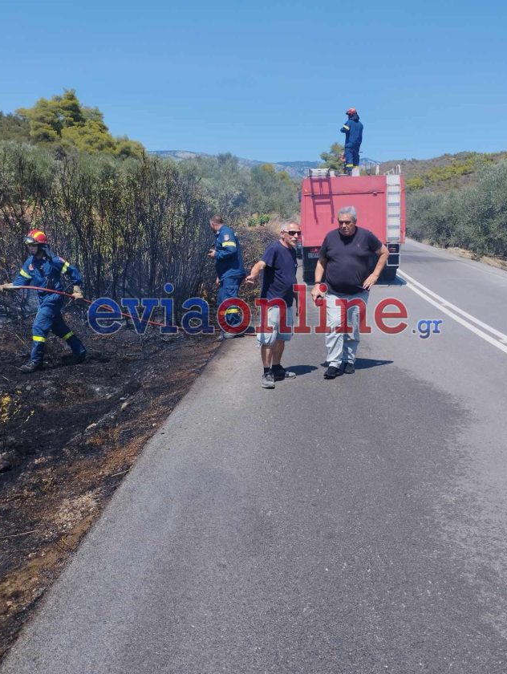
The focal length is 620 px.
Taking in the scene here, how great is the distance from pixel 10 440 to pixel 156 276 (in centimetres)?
493

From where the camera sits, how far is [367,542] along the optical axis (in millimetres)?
3298

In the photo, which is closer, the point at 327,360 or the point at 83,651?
the point at 83,651

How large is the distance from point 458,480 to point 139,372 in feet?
16.7

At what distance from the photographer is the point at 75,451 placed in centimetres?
532

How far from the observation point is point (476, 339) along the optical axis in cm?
880

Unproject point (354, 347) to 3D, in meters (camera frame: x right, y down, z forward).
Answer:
(1.15, 0.12, 6.98)

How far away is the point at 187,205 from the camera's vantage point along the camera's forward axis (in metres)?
10.6

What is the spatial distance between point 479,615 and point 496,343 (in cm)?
625

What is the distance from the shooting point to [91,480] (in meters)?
4.50

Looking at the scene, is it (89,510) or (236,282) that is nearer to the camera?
(89,510)

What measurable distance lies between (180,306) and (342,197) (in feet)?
20.4

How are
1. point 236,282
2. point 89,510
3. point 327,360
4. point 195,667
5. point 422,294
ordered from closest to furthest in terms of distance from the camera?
point 195,667 < point 89,510 < point 327,360 < point 236,282 < point 422,294

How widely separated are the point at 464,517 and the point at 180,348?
634cm

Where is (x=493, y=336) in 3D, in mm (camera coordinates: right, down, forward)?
(3504, -8, 8919)

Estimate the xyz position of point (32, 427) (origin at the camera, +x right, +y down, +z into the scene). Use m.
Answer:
(-2.23, 0.91, 6.30)

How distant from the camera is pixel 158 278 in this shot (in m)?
10.4

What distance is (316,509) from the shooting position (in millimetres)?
3685

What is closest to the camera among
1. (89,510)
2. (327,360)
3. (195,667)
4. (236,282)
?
(195,667)

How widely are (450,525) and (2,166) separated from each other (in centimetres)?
789

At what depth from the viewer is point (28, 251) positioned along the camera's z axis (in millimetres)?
9212

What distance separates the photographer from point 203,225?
11.7m

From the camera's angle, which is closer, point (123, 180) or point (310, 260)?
point (123, 180)
